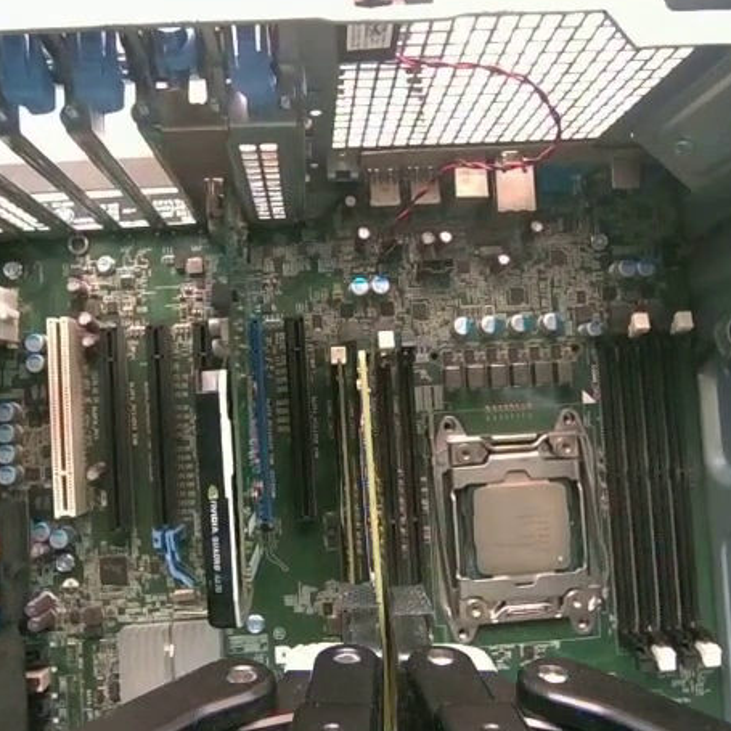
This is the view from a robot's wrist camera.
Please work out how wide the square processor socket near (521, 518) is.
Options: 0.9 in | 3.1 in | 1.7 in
1.7 in
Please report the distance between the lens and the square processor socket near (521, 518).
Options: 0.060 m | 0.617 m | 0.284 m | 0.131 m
0.284 m
